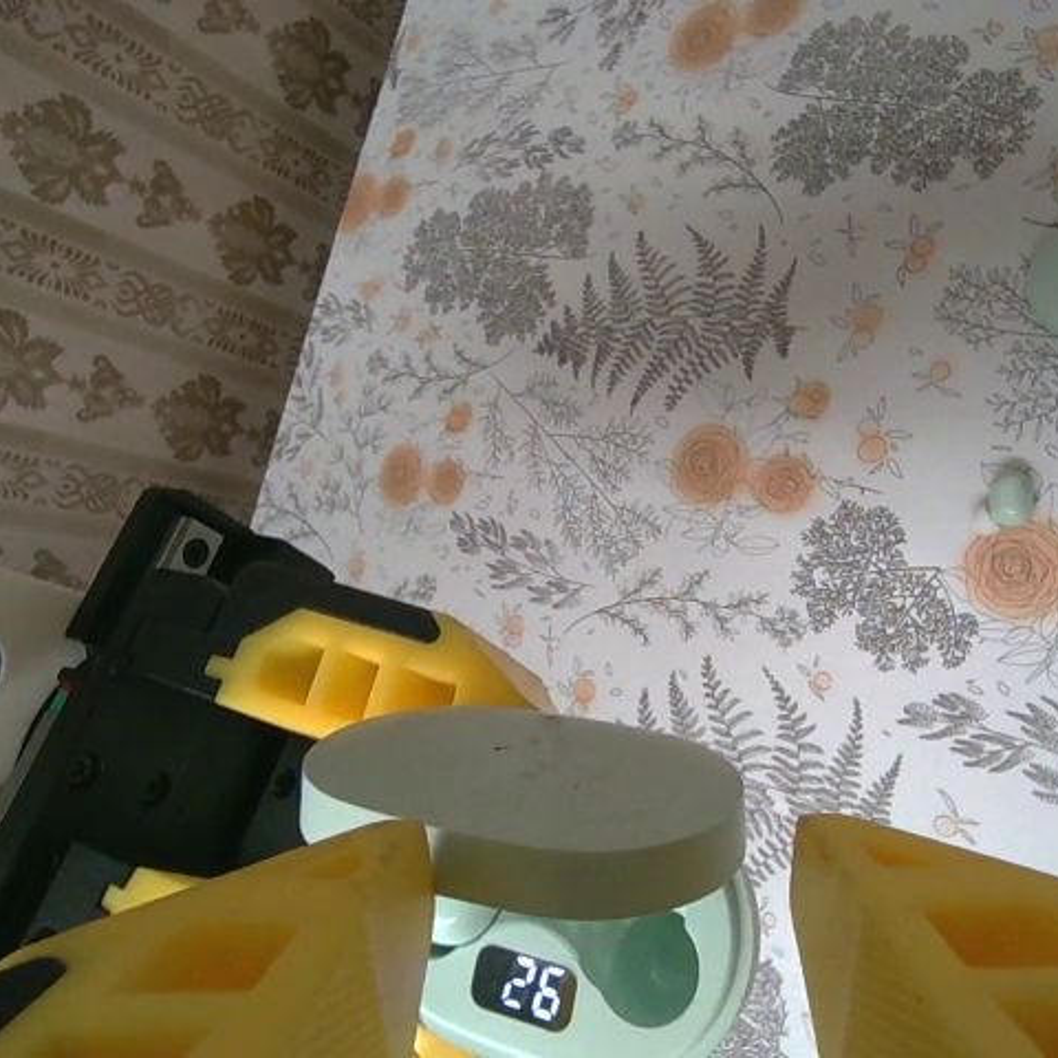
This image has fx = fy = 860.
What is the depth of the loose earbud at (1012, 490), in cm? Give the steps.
Actual size ≈ 2.2 cm
Opposite edges: (1012, 468), (1012, 525)
Apparent size = 525 - 468 = 57 px
Depth = focal length × actual size / apparent size = 860 × 2.2 / 57 = 33.2 cm
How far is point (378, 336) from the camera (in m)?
0.58
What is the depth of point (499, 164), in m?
0.54
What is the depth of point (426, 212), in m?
0.57
